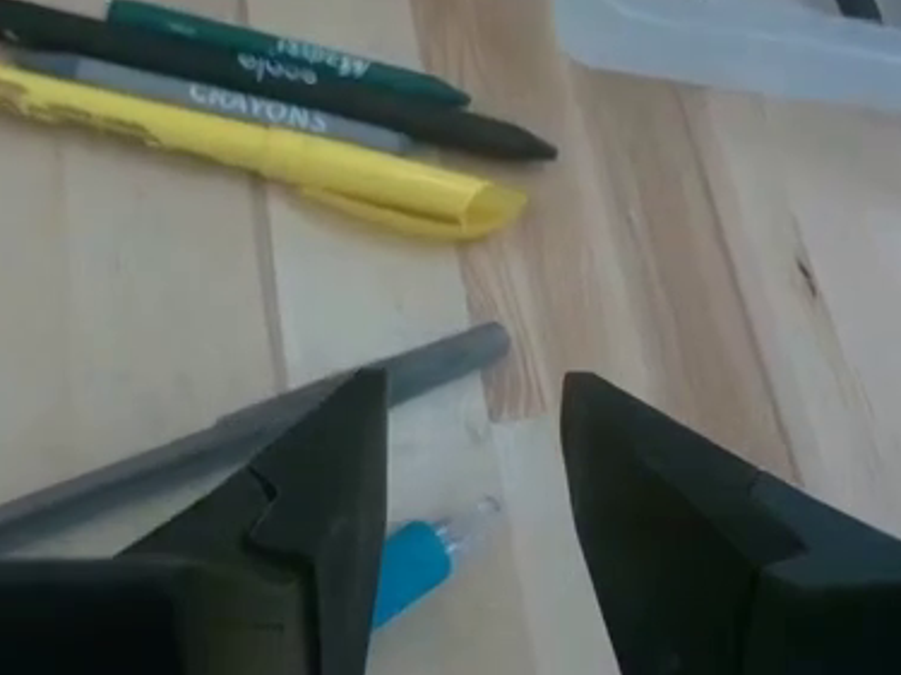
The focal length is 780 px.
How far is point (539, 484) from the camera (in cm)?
17.2
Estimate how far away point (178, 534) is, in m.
0.062
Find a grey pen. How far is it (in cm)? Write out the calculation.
Pixel: (73, 68)
Edges: (18, 54), (411, 146)
Apparent size = √((411 − 18)² + (146 − 54)²) = 404 px
Real size ≈ 9.0 cm
Depth = focal length × real size ÷ apparent size = 780 × 9.0 ÷ 404 = 17.4 cm
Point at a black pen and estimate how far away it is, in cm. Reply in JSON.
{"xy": [20, 22], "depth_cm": 16.9}
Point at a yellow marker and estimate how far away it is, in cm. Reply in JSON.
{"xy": [419, 200], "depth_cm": 18.0}
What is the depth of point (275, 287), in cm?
17.2
